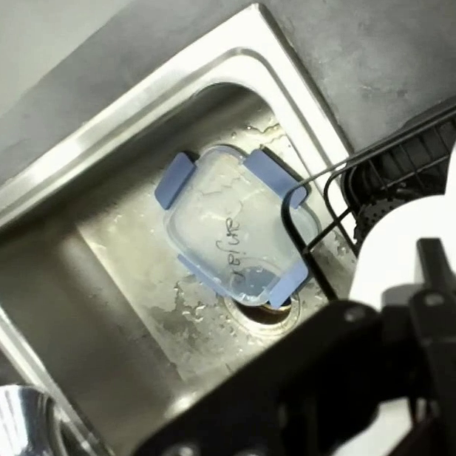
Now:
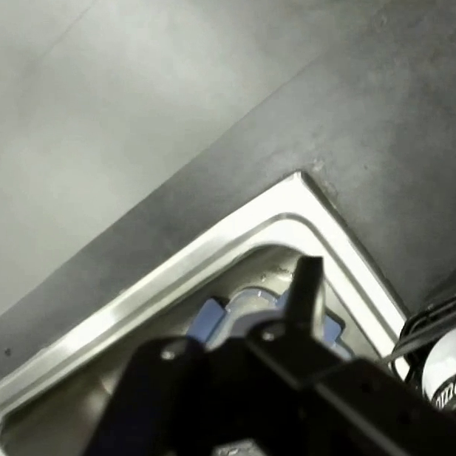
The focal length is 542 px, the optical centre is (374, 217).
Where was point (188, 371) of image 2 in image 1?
on the gripper
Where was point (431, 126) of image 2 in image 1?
out of view
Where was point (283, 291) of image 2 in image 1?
[252, 150]
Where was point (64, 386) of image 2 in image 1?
[38, 221]
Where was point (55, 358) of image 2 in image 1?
[23, 186]
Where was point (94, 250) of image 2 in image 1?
[56, 78]
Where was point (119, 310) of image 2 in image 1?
[82, 141]
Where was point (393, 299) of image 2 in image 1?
[344, 147]
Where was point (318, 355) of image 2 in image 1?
on the gripper
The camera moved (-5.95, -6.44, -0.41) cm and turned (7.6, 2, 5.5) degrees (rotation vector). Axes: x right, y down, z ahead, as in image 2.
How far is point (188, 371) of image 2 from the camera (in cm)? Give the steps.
Match in image 1: it moves with the camera, so can't triangulate
Estimated depth: about 10.0 cm
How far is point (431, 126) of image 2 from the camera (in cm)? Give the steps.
Match in image 1: out of view, so can't triangulate
Estimated depth: about 42.0 cm
